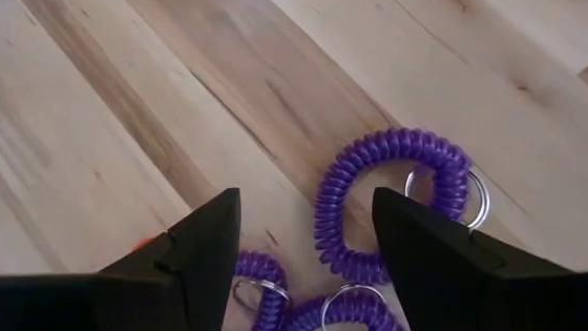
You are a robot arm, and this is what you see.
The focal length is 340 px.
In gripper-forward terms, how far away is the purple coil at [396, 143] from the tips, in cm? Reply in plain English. Counting only the direction the gripper points, the purple coil at [396, 143] is ahead of the jaw tips by 0.7 cm.
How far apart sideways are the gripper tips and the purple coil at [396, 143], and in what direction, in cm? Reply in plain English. With respect to the gripper tips, the lateral displacement of the purple coil at [396, 143] is 2.8 cm to the right.
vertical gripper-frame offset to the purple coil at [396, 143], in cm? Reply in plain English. To line the gripper up with the purple coil at [396, 143] in its own frame, it must move 1.7 cm up.
